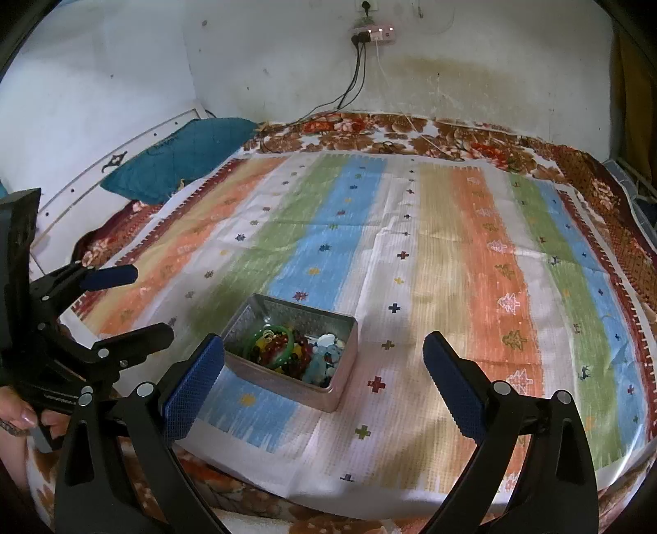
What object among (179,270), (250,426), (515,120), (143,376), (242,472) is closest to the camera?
(242,472)

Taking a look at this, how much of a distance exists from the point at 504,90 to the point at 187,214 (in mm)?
1220

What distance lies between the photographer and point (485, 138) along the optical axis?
71.7cm

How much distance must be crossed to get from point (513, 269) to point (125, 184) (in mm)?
1235

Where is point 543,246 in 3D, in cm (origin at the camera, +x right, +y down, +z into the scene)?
(45.9, -4.7, 39.2)

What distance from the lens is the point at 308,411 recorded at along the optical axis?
0.25 metres

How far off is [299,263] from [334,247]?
71 mm

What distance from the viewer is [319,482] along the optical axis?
7.06 inches

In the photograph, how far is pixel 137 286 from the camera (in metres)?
0.43

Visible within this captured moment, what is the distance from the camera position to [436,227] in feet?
1.50

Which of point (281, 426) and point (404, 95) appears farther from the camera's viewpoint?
point (404, 95)

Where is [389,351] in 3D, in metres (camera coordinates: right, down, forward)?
(0.076, 0.102, 0.293)

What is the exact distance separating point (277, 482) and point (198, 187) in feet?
2.83

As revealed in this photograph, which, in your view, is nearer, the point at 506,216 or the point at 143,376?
the point at 143,376

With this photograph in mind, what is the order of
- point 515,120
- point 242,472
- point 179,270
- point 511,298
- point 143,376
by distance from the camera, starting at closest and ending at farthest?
point 242,472 → point 143,376 → point 511,298 → point 179,270 → point 515,120

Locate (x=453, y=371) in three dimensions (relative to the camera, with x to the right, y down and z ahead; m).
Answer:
(0.048, 0.039, 0.082)

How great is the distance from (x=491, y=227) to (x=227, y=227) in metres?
0.58

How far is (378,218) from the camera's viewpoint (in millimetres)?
498

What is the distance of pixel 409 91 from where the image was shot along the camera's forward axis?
78.9 cm

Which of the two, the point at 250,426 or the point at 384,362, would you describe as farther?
the point at 384,362

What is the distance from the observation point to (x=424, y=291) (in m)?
0.36

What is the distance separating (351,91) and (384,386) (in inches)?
41.69

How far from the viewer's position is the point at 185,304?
37.9 centimetres
